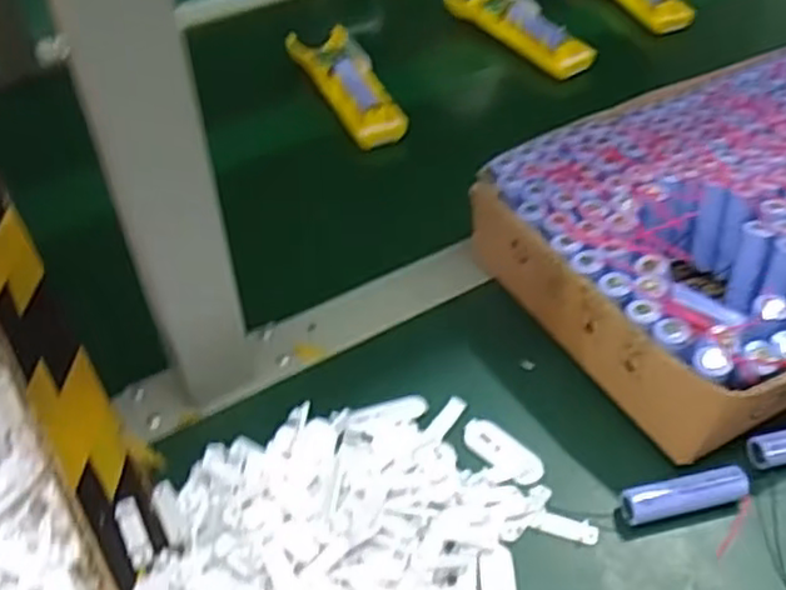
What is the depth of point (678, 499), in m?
0.422
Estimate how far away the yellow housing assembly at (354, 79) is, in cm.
71.7
